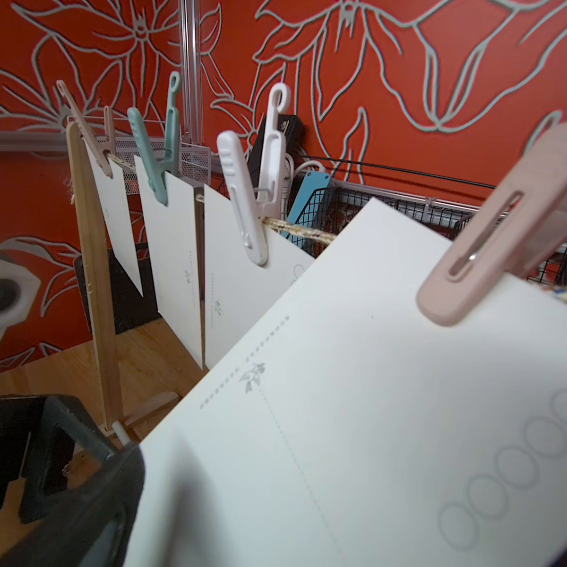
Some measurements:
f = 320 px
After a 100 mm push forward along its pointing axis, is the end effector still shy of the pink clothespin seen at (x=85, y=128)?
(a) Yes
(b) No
(a) Yes
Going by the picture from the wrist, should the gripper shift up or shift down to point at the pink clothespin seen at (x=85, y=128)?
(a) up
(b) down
(a) up
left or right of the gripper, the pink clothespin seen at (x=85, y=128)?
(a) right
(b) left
(b) left
